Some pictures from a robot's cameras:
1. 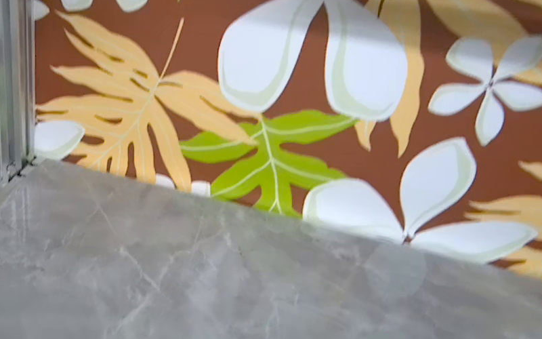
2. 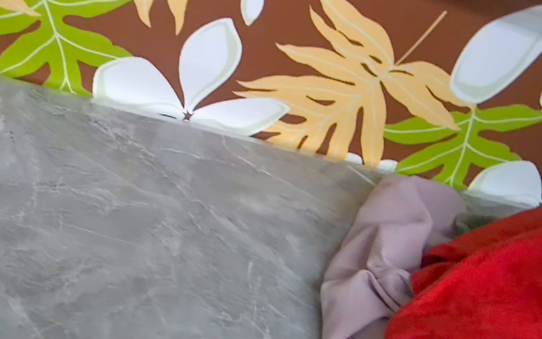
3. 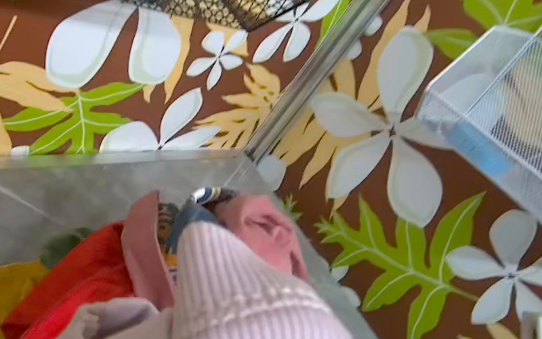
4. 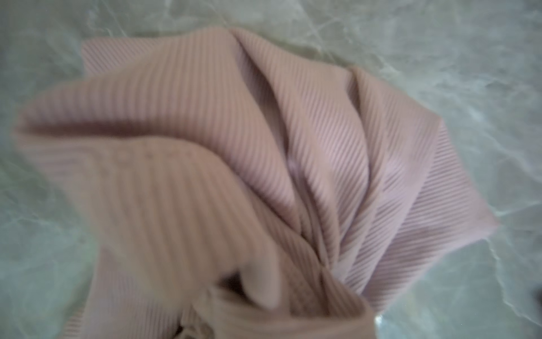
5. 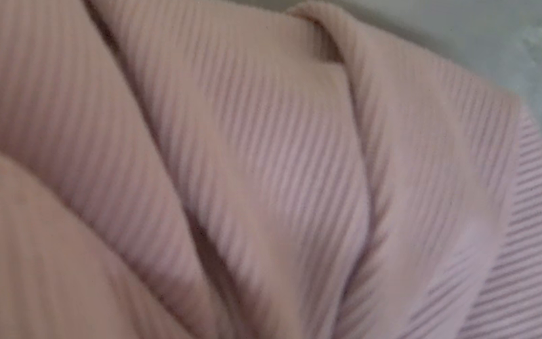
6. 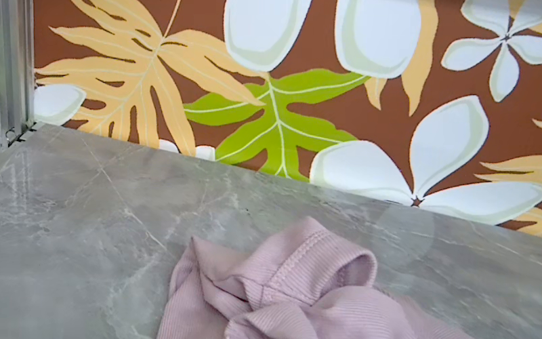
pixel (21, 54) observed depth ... 477 mm
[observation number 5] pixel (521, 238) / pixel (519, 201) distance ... 7 mm
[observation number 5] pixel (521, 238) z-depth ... 111 mm
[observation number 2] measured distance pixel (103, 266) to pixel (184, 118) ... 261 mm
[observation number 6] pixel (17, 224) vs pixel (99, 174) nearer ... pixel (17, 224)
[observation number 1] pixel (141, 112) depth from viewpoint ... 521 mm
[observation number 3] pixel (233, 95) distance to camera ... 748 mm
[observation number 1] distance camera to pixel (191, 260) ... 407 mm
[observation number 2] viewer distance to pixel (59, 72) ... 478 mm
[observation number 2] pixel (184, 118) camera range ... 547 mm
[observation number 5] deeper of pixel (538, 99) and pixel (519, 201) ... pixel (538, 99)
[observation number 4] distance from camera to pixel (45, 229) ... 109 mm
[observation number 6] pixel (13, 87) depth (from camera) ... 484 mm
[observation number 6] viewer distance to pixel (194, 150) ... 546 mm
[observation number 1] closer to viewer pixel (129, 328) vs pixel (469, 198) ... pixel (129, 328)
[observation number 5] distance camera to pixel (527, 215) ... 112 mm
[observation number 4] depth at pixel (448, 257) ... 116 mm
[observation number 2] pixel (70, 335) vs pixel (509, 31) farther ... pixel (509, 31)
